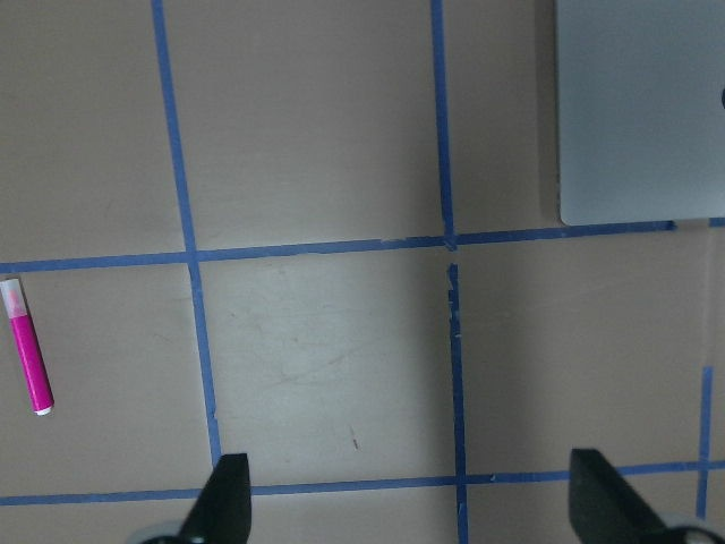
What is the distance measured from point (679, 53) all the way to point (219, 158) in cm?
40.8

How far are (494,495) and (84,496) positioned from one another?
1.361 feet

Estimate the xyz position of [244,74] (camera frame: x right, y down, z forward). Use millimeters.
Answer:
(-106, -175, 460)

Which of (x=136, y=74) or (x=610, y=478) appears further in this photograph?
(x=136, y=74)

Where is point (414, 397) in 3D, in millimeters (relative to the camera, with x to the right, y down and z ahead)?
(47, 120, 510)

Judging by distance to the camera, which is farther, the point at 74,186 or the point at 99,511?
the point at 99,511

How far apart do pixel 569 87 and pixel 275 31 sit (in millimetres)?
257

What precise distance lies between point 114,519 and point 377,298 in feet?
1.160

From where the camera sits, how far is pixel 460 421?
1.686ft

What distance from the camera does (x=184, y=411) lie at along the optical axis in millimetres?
515

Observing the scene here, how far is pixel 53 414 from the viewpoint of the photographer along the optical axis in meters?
0.516

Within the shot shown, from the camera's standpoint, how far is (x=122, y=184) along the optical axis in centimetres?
47.7

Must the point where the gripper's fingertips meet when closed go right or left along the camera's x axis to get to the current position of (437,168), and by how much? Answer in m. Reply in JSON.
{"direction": "right", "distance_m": 0.053}

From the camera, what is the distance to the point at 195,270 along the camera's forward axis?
0.490 m

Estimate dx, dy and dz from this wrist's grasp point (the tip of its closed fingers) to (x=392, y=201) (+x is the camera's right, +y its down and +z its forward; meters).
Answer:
(0.012, -0.124, 0.318)

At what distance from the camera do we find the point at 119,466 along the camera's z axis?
1.723ft

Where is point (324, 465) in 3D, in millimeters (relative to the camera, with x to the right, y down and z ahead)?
(-41, 190, 523)

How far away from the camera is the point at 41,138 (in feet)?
1.545

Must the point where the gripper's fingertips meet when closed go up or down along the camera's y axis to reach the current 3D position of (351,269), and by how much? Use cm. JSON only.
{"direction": "up", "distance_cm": 6.2}

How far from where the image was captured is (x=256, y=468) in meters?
0.524

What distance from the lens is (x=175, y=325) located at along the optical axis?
1.640ft

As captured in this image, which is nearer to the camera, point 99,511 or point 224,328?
point 224,328

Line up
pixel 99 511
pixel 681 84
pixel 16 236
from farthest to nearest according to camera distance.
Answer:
pixel 99 511, pixel 16 236, pixel 681 84

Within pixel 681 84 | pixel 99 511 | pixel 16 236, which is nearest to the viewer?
pixel 681 84

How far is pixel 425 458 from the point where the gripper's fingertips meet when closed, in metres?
0.385

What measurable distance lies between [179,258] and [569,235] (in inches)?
14.18
